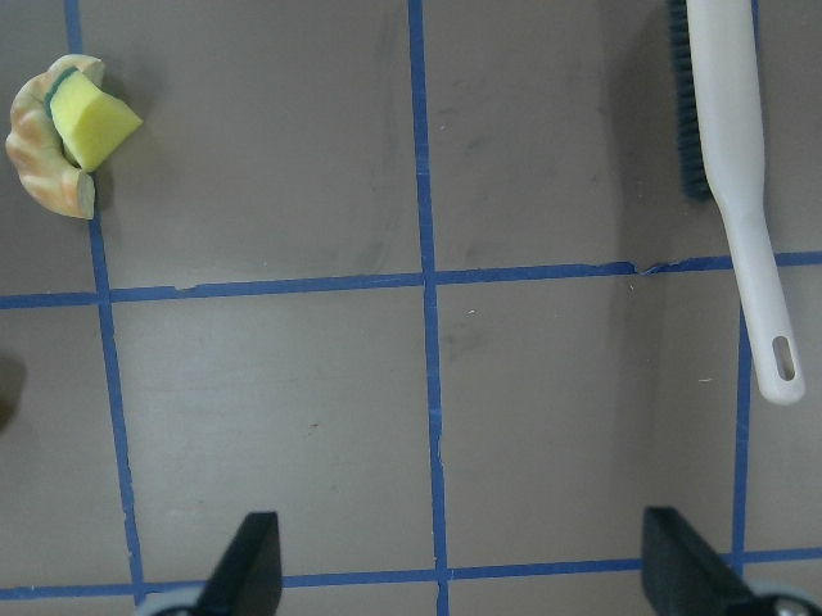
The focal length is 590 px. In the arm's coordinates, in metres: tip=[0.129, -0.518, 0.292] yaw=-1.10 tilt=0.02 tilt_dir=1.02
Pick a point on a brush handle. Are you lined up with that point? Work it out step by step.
Brush handle: at (777, 366)
Spot straight below the gripper: (434, 353)
Gap right in the image: about 0.209 m
Gap up in the image: about 0.003 m
Image right, in the arm's axes = (cos(yaw), sin(yaw)) = (cos(-1.10), sin(-1.10)) = (0.454, -0.891)
Image up, in the arm's axes = (-sin(yaw), cos(yaw)) = (0.891, 0.454)
Move = gap right * image right + gap up * image up = 0.209 * (0.454, -0.891) + 0.003 * (0.891, 0.454) = (0.098, -0.185) m
New position = tip + move = (0.129, -0.518) + (0.098, -0.185) = (0.227, -0.703) m
Distance to move = sqrt(0.098^2 + (-0.185)^2) = 0.209 m
Lined up (within 0.02 m)? 0.209 >= 0.02, so no
